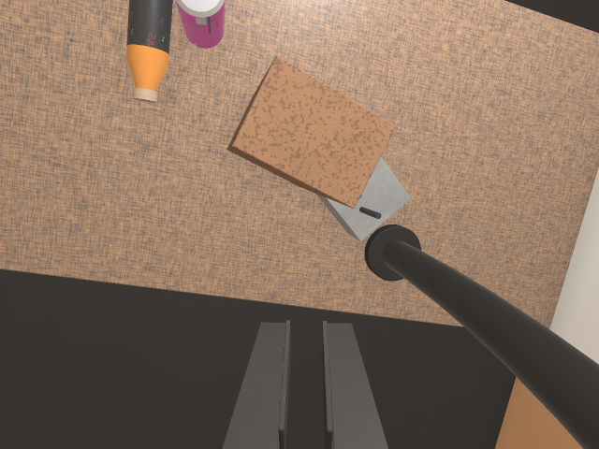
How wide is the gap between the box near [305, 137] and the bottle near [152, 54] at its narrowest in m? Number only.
0.105
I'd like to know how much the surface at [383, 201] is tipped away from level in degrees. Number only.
0
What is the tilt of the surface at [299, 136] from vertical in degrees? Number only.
90
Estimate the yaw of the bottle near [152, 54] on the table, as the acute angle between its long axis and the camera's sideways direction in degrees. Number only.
83
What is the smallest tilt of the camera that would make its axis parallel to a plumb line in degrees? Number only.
15
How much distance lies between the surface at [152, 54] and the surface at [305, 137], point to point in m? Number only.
0.275
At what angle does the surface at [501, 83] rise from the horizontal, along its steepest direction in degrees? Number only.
0
